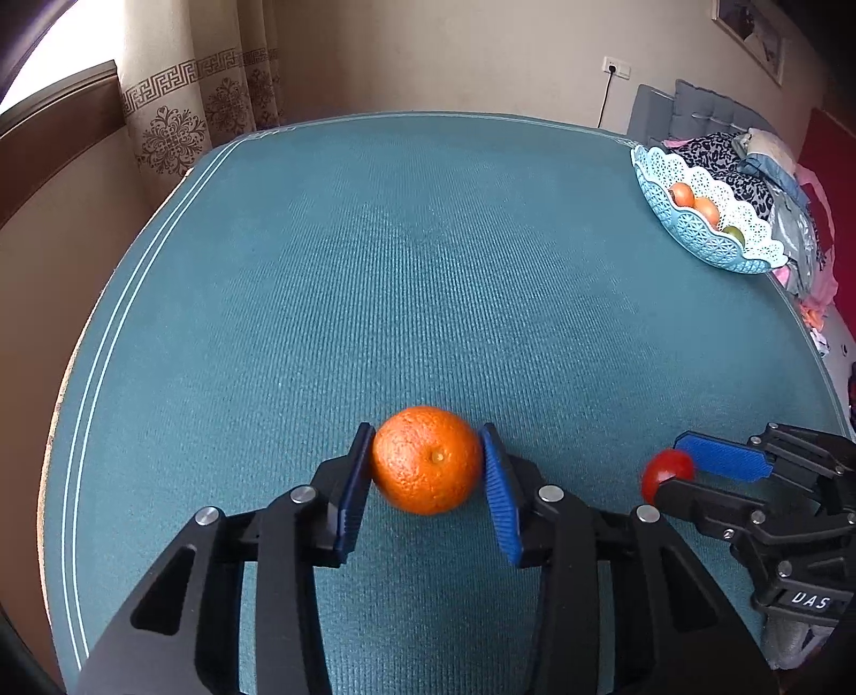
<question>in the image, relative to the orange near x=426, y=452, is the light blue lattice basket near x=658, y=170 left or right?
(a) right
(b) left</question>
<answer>a</answer>
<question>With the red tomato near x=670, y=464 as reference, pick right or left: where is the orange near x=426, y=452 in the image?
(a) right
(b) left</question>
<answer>b</answer>
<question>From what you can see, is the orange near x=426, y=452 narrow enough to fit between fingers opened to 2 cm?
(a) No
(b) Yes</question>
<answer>a</answer>
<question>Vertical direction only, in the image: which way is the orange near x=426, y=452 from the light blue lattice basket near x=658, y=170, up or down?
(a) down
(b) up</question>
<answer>a</answer>
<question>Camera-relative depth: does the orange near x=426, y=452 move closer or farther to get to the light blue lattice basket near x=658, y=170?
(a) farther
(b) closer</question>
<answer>a</answer>
